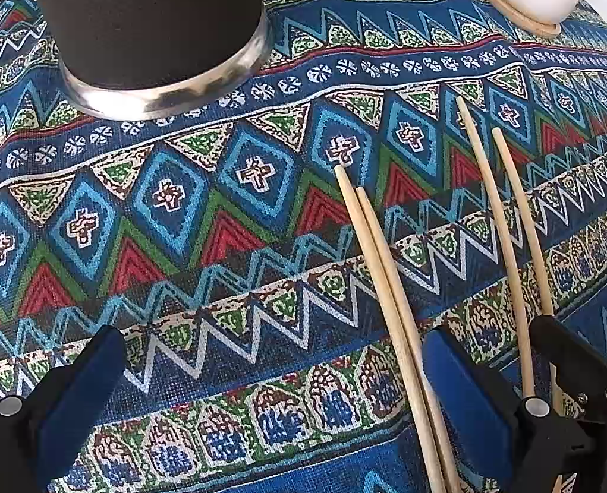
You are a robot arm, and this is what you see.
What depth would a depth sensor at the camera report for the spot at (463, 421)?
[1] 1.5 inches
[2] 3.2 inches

2

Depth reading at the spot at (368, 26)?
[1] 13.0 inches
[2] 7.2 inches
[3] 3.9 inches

2

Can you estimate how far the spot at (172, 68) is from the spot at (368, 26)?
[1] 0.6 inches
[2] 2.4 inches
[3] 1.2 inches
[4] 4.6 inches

4

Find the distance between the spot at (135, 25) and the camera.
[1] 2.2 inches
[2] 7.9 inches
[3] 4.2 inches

3

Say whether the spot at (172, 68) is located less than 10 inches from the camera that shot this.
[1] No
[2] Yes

2

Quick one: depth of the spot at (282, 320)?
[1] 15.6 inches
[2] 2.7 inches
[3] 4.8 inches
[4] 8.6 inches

3

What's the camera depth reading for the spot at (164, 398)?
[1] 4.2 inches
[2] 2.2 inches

1

